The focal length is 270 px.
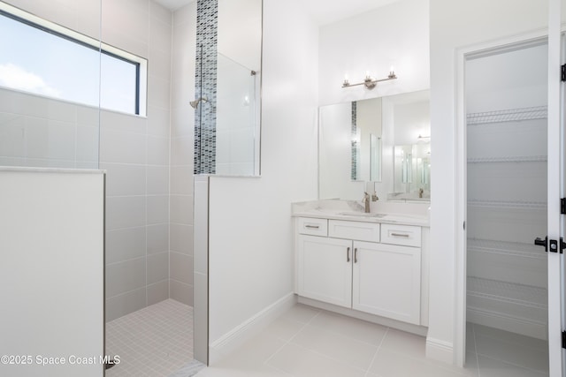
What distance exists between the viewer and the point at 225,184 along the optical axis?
6.43ft

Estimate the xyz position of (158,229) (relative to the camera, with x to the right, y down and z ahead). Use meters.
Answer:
(-1.28, 0.42, 2.79)

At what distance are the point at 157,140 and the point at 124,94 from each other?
0.50 meters

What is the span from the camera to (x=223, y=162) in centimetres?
205

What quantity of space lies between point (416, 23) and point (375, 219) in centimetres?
196

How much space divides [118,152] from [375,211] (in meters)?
2.59

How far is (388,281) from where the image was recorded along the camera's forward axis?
227 cm

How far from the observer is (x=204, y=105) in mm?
2020

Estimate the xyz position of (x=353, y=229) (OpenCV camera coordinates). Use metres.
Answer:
(0.64, 0.37, 2.45)

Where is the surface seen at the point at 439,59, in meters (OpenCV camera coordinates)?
(1.09, -0.90, 1.88)

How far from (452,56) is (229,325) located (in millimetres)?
2444

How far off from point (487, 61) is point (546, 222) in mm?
1453

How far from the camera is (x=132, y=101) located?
2639 mm

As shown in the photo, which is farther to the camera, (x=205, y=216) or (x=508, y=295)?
(x=508, y=295)

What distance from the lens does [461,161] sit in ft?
5.99

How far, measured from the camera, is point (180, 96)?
111 inches

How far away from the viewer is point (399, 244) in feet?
7.32

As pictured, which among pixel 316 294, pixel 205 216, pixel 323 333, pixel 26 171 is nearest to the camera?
pixel 26 171

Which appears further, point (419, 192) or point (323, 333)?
point (419, 192)

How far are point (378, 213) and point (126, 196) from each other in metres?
2.50

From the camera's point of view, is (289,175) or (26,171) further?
(289,175)

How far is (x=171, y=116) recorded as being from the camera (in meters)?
2.89

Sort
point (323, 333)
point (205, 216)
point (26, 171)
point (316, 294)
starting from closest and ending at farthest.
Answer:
point (26, 171) → point (205, 216) → point (323, 333) → point (316, 294)
